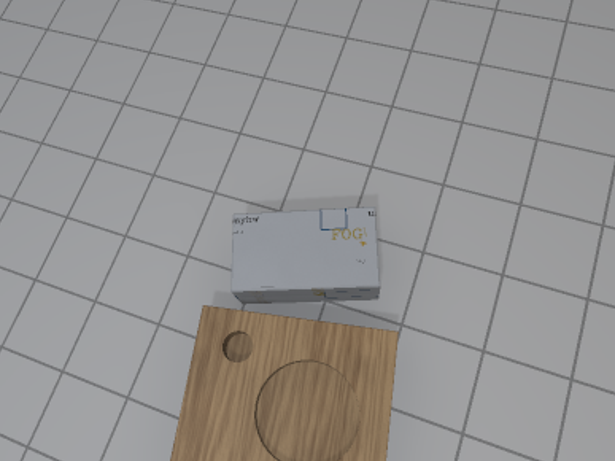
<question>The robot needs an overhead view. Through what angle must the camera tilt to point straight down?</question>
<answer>about 22°</answer>
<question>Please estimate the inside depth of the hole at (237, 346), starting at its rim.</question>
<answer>about 0.8 centimetres</answer>
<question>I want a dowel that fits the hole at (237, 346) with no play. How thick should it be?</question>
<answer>about 1.5 centimetres</answer>
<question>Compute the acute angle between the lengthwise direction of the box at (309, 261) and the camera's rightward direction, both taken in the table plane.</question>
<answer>about 1°</answer>
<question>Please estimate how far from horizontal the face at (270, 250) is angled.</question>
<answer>about 0°</answer>
